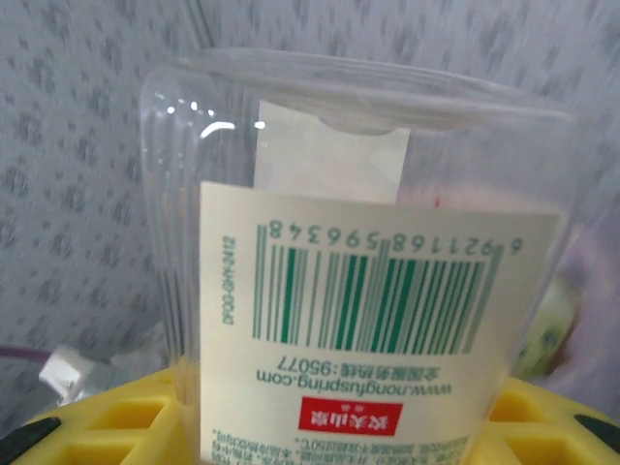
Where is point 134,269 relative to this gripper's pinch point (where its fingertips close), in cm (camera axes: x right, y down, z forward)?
(-36.7, 4.1, 68.4)

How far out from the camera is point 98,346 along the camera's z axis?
0.764 meters

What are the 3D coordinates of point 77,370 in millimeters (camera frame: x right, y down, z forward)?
(-154, 90, 246)

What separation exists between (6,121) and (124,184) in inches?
7.82

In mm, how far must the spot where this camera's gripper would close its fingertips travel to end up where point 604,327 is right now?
315

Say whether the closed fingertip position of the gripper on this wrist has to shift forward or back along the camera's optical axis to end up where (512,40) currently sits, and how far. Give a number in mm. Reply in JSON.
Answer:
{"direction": "forward", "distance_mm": 313}

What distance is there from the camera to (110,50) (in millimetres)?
642

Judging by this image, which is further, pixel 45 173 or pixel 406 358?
pixel 45 173

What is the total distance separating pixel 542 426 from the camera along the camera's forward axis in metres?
0.059

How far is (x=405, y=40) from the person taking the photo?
488 millimetres

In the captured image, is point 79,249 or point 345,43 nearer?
point 345,43

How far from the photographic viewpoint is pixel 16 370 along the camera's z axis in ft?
2.199

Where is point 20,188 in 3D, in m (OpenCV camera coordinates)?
(-0.469, -0.072, 0.604)

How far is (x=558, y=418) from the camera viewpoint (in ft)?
0.202

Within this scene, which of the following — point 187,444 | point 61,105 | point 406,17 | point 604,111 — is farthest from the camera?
point 61,105

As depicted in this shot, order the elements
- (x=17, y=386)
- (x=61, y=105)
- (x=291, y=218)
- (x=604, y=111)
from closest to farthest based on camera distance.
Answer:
(x=291, y=218)
(x=604, y=111)
(x=61, y=105)
(x=17, y=386)

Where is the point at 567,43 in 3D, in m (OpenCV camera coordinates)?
(0.257, -0.191, 0.376)

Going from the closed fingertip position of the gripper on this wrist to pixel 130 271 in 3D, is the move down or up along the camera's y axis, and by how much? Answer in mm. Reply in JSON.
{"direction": "down", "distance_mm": 44}

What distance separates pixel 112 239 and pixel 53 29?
0.362 meters

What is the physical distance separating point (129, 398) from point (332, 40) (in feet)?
1.941

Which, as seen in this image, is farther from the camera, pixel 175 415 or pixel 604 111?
pixel 604 111

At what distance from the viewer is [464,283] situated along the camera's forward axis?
50 millimetres

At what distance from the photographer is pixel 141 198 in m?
0.749

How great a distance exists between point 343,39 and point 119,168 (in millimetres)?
463

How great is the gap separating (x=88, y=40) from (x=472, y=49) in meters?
0.591

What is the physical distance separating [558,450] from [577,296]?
31.3 cm

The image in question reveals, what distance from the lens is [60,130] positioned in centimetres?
62.2
